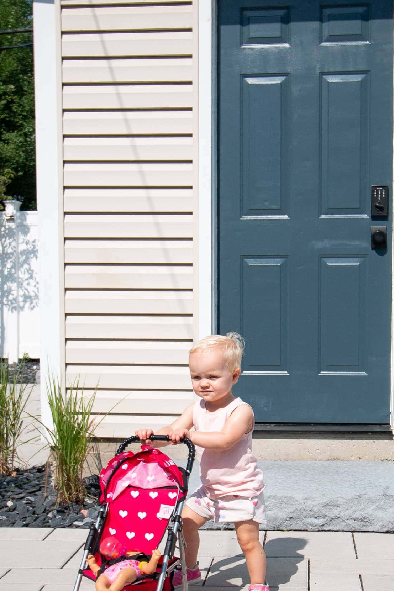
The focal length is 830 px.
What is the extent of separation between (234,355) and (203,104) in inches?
88.2

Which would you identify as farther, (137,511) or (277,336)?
(277,336)

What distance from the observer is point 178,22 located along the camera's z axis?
4.86 meters

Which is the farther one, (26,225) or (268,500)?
(26,225)

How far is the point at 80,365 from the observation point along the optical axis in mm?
5061

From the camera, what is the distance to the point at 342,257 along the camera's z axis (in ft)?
15.7

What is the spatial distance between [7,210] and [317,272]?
22.8 ft

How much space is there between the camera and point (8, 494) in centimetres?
464

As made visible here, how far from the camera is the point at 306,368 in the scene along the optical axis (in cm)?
482

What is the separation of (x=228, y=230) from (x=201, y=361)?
2031 millimetres

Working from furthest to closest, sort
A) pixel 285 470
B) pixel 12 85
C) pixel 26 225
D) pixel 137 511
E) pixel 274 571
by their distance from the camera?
pixel 12 85, pixel 26 225, pixel 285 470, pixel 274 571, pixel 137 511

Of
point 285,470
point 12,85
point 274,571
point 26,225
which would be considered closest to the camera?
point 274,571

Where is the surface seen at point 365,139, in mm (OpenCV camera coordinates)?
(970, -897, 4766)

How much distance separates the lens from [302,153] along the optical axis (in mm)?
4810

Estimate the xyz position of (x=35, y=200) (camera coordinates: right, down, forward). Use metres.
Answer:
(-4.82, -2.82, 24.99)

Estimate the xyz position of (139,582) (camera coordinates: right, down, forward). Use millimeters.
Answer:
(-189, 943, 2689)

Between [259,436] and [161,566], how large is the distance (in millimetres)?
2146

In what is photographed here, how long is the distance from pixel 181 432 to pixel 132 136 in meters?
2.53

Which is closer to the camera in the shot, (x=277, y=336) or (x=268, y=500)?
(x=268, y=500)

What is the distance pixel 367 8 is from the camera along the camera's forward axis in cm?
475

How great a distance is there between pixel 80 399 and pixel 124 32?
85.8 inches

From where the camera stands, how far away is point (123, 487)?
9.53ft

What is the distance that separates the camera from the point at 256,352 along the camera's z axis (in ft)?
16.0
